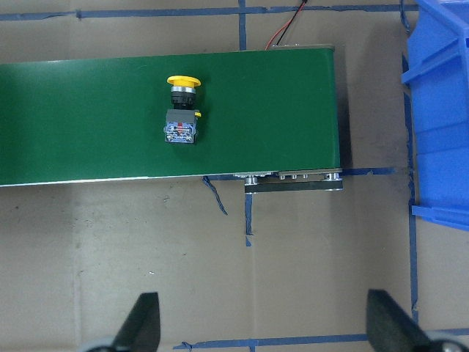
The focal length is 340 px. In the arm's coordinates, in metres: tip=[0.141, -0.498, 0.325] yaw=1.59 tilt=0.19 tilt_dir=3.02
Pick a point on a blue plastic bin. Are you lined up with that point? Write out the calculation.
Blue plastic bin: at (437, 76)
Going straight down, the gripper lands at: (239, 233)
Error right in the picture ≈ 0.247 m
Error up in the picture ≈ 0.196 m
Picture right, in the arm's axes = (cos(yaw), sin(yaw)) = (cos(1.59), sin(1.59)) = (-0.019, 1.000)
Picture up, in the arm's axes = (-sin(yaw), cos(yaw)) = (-1.000, -0.019)
Move = error right × picture right + error up × picture up = 0.247 × (-0.019, 1.000) + 0.196 × (-1.000, -0.019) = (-0.201, 0.243) m
Goal = tip + move = (0.141, -0.498) + (-0.201, 0.243) = (-0.060, -0.255) m
Length of the move = √((-0.201)² + 0.243²) = 0.315 m
Lined up (within 0.02 m)? 0.315 ≥ 0.02, so no
